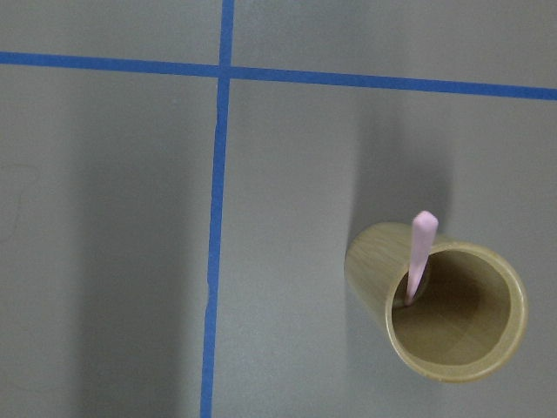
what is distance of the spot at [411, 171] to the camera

From the viewpoint of this photo, the spot at [411, 171] is 0.354 m away.

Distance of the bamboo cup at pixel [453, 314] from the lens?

Relative to the camera, the bamboo cup at pixel [453, 314] sits at a depth of 0.291 m.

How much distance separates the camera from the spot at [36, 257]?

As far as I can tell, the spot at [36, 257] is 0.348 m from the camera.

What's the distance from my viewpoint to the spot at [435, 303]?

Seen from the camera, the spot at [435, 303] lies at a depth of 0.324 m.

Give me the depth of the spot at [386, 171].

Measured from the camera, the spot at [386, 171] is 0.353 m away.

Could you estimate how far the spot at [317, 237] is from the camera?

Seen from the camera, the spot at [317, 237] lies at a depth of 0.354 m.

